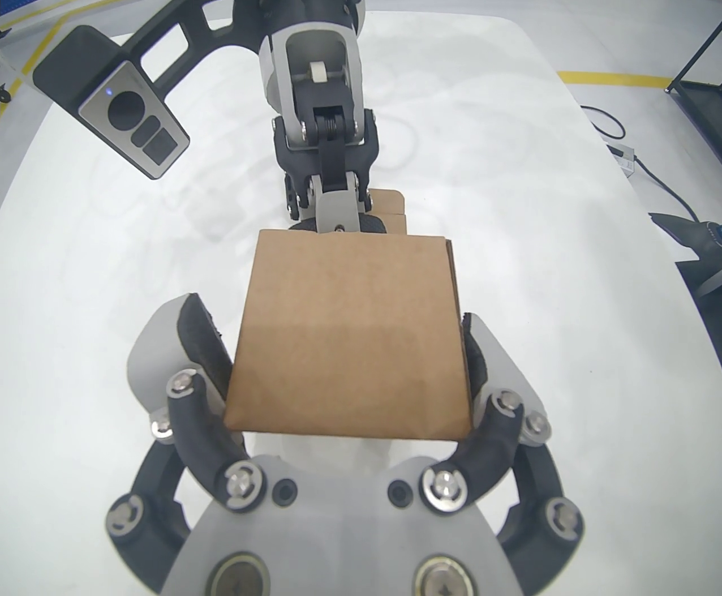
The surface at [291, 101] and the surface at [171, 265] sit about 151 mm from each other.
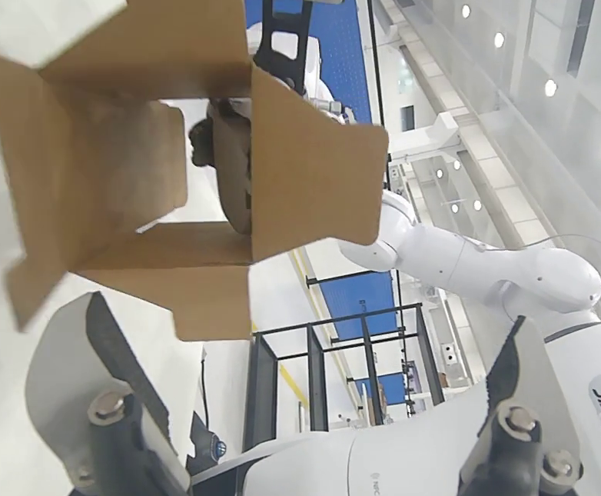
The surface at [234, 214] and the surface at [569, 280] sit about 484 mm from each other.
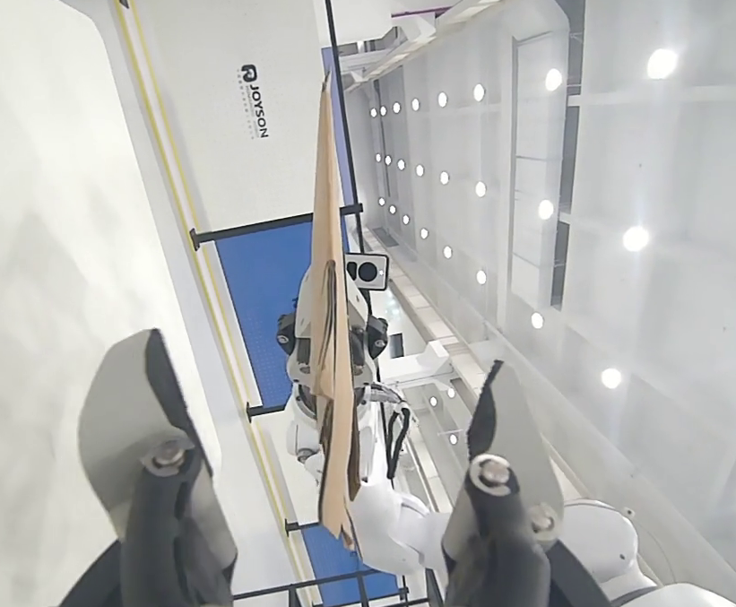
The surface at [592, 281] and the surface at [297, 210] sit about 3394 mm from each other.
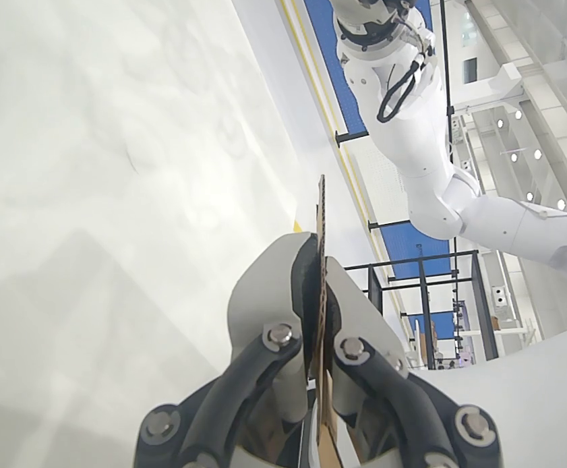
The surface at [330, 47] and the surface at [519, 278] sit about 4297 mm from each other.
